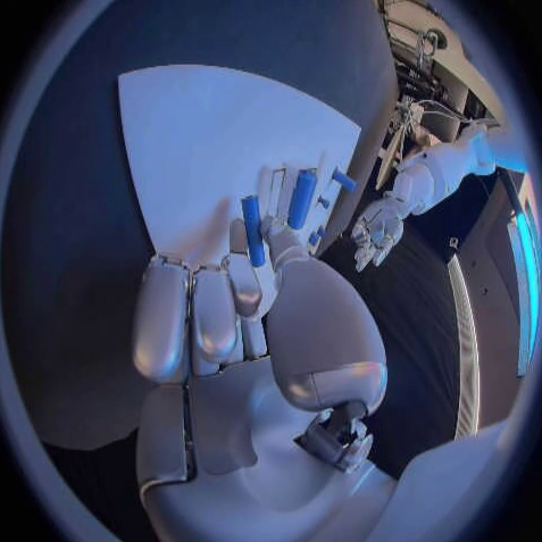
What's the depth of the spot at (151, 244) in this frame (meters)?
0.095 m
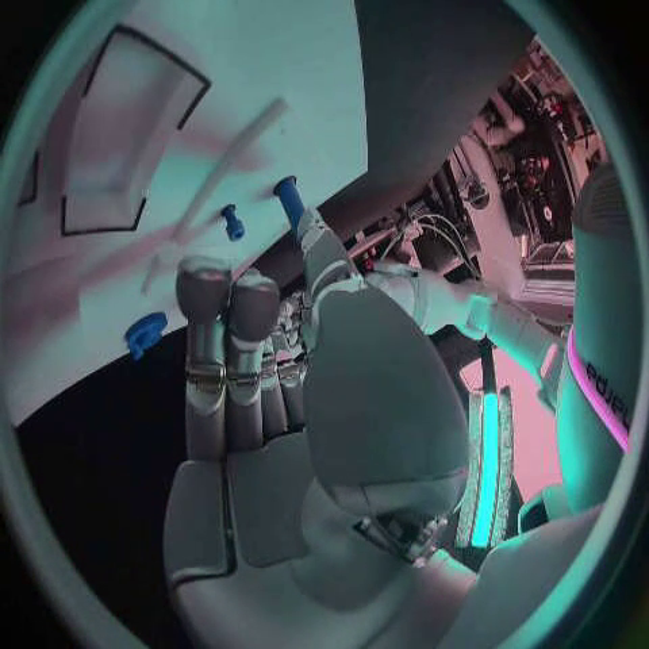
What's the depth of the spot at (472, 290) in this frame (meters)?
0.369 m
